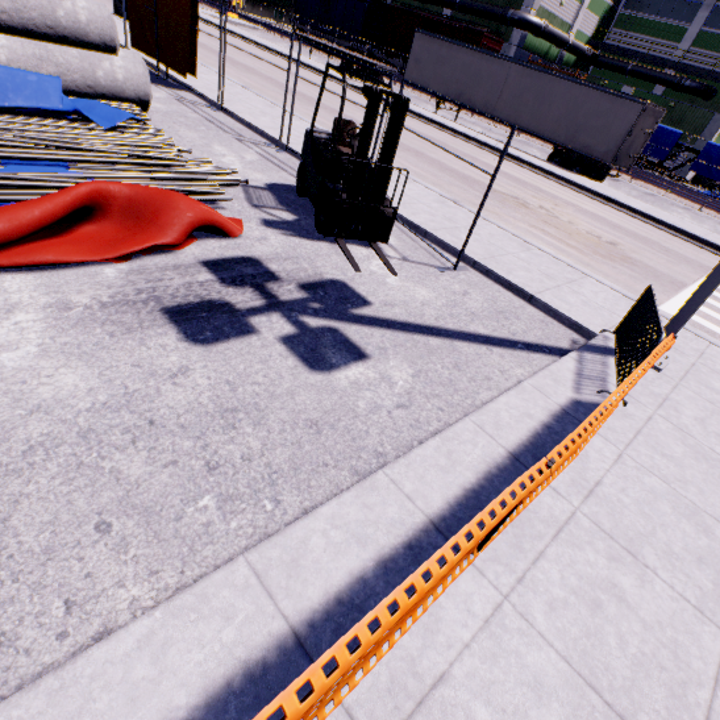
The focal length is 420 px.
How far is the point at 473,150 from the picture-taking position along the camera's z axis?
20.3m

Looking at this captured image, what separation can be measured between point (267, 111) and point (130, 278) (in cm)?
1095

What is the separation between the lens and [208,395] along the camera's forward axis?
375cm

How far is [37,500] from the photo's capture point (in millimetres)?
2669

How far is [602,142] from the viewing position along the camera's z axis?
2121 cm

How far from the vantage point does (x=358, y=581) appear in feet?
8.55

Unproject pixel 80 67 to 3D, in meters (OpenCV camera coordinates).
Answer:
(-5.66, -5.90, 9.00)

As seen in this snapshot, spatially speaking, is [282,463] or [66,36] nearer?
[282,463]

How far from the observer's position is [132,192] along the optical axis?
5.51 meters

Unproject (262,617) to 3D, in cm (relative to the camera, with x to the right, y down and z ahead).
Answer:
(-55, 146, 231)

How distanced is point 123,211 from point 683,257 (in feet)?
53.4

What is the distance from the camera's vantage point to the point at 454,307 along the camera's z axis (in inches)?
252

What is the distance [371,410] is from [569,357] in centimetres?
324

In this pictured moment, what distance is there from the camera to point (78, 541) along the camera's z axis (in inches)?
99.8

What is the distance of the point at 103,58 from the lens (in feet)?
30.6

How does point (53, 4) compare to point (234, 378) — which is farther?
point (53, 4)

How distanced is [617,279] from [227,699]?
11218mm

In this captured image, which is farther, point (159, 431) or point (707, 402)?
point (707, 402)

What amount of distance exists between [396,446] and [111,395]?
2.46 meters

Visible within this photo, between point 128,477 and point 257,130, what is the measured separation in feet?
36.3

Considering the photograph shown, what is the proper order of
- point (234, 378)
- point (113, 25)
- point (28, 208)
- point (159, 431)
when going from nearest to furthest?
point (159, 431)
point (234, 378)
point (28, 208)
point (113, 25)

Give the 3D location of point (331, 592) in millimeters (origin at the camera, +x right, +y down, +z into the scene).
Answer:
(-176, 1434, 2509)

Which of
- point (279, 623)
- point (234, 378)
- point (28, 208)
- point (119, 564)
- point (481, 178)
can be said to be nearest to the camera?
point (279, 623)
